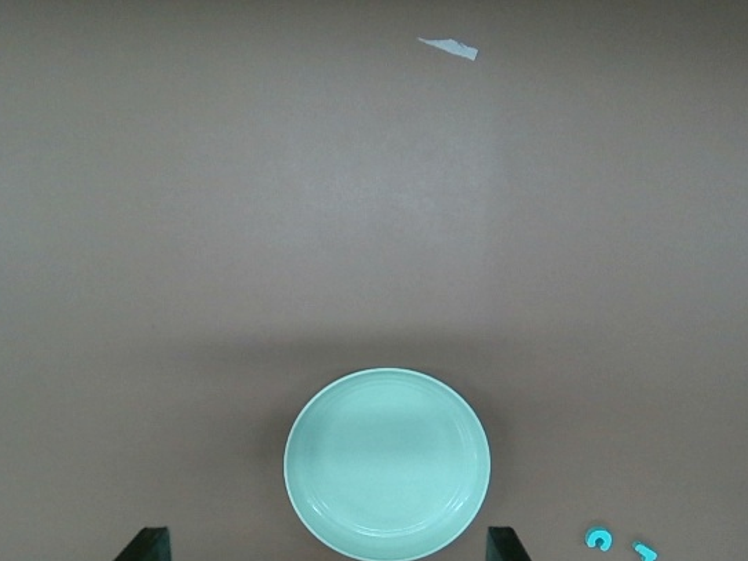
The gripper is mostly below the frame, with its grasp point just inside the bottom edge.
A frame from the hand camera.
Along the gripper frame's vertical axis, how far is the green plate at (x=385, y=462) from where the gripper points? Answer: The gripper should go 9.5 cm down.
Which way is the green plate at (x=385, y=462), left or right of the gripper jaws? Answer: That's right.
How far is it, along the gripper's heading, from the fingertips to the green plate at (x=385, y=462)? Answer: It's 36.3 cm.
